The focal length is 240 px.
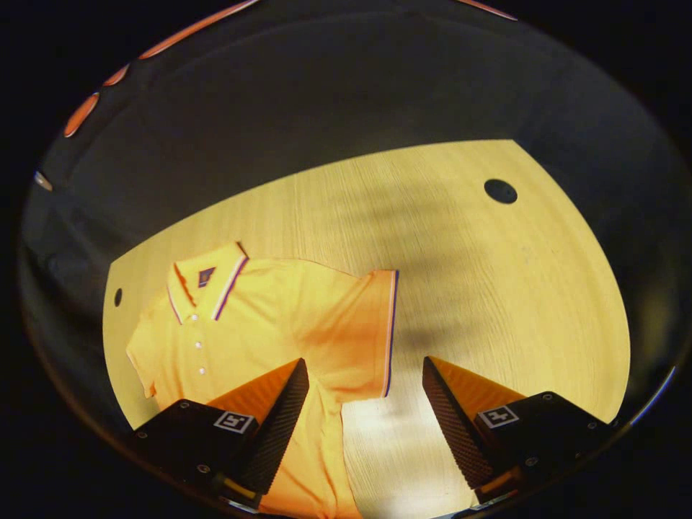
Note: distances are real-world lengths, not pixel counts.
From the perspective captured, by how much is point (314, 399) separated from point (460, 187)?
36.5cm

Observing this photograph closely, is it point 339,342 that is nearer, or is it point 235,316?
point 339,342

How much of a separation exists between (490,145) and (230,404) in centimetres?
52.0

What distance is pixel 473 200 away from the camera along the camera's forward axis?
0.913 feet

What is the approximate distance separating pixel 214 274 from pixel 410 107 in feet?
1.271

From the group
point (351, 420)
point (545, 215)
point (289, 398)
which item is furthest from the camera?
point (545, 215)

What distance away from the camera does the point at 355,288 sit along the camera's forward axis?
0.256 metres

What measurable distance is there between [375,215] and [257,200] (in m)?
0.210

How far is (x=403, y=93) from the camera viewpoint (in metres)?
0.219

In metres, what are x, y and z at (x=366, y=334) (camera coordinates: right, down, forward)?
(0.021, 0.088, 0.229)

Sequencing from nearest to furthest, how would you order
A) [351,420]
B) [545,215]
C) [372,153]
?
[351,420]
[545,215]
[372,153]

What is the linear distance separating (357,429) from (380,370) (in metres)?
0.082

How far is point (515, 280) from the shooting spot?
21.6cm

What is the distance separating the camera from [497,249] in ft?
0.784

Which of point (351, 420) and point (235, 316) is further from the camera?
point (235, 316)

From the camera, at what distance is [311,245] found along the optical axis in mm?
299

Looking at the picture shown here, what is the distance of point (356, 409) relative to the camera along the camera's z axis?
0.191 meters

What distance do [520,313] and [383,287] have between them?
0.163 meters

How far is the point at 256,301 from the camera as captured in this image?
0.268 meters

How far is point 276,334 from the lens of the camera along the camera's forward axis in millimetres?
249

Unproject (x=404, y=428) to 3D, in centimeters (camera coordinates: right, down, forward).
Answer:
(5.6, 19.4, 17.0)

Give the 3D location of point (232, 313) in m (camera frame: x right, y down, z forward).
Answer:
(-0.148, 0.078, 0.268)

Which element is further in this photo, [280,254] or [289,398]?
[280,254]
